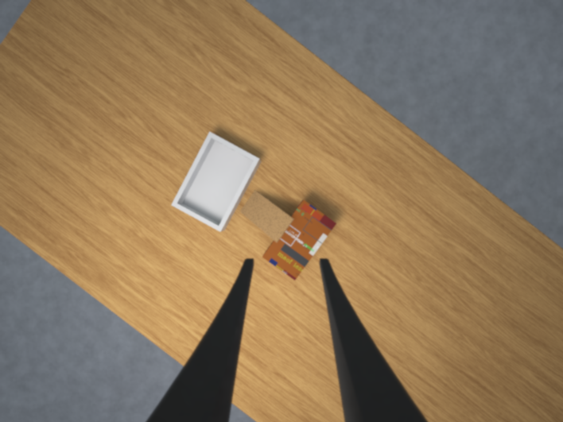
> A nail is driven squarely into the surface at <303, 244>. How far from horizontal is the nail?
90°
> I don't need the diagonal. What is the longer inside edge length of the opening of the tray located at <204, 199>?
133 millimetres
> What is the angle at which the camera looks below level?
87°
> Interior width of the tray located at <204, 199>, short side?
85 millimetres
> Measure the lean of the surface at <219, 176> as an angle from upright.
90°
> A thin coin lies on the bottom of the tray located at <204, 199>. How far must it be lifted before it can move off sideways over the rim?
23 millimetres
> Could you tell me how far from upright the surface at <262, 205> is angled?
62°
